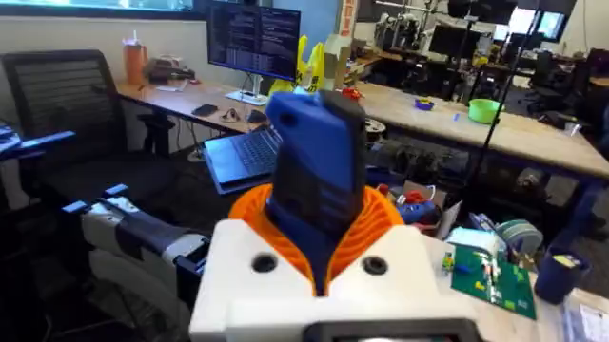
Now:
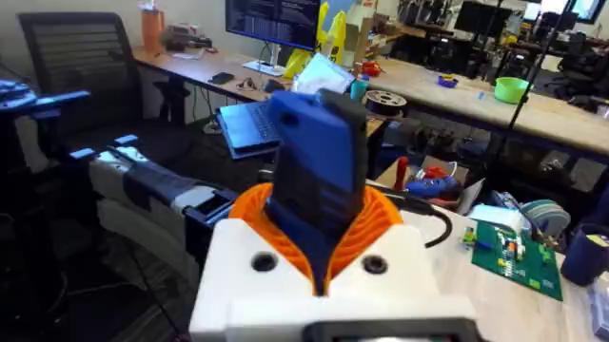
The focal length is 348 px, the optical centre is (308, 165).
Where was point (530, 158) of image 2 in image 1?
[507, 174]
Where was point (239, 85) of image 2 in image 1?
[222, 117]
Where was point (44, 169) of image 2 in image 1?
[24, 206]
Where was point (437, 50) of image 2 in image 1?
[412, 75]
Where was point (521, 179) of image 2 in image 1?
[500, 195]
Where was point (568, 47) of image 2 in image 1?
[537, 65]
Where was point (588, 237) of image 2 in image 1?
[555, 258]
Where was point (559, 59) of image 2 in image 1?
[528, 78]
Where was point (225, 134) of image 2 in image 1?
[210, 168]
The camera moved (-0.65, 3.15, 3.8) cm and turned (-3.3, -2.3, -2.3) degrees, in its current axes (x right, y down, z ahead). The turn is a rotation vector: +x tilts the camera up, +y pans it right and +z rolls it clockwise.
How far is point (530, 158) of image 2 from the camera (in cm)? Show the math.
Match in image 1: (507, 174)
Lens distortion: small
Without the rotation = (507, 174) rotated by (3.3, 2.3, 2.3) degrees = (526, 162)
Parallax in x = 526 - 530 = -4 px, too small to triangulate
Depth by eye ≈ 233.9 cm
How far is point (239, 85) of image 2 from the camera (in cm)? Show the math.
Match in image 1: (222, 117)
Lens distortion: small
Without the rotation = (222, 117) rotated by (3.3, 2.3, 2.3) degrees = (238, 94)
Parallax in y = 94 - 85 = 9 px, too small to triangulate
Depth by eye ≈ 173.9 cm
